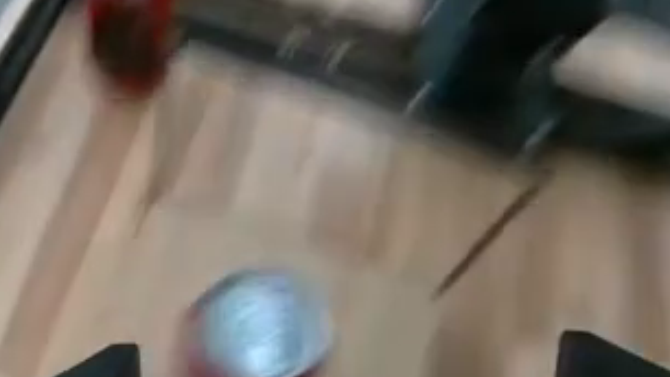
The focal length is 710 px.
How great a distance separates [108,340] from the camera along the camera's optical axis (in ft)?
1.432

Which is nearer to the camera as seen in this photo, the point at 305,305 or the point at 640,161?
the point at 305,305

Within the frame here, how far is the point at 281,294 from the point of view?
1.001 feet

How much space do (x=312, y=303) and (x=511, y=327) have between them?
0.267m

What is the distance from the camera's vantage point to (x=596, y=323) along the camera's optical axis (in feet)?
1.808

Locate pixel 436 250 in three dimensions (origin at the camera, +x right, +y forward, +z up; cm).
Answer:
(7.6, 55.0, -4.9)

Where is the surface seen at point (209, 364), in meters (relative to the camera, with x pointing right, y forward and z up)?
(-0.053, 0.287, -0.073)

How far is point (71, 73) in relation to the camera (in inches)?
21.85

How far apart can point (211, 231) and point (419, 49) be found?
0.954 feet

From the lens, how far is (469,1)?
1.937 ft

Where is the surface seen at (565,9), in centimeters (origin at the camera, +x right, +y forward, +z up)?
(16.3, 54.0, 12.6)

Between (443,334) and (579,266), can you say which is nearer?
(443,334)

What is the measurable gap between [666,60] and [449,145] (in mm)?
271

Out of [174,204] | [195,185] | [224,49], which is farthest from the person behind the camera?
[224,49]

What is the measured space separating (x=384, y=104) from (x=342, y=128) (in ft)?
0.165

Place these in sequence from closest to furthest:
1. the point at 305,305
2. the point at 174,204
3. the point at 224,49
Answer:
the point at 305,305
the point at 174,204
the point at 224,49

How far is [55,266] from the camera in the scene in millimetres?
458

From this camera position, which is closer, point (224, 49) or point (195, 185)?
point (195, 185)

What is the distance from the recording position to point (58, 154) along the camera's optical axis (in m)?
0.509

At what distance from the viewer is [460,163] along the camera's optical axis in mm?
610

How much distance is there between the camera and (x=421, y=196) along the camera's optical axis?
0.579 metres

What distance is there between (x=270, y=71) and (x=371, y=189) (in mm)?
139

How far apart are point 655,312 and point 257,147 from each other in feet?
1.105
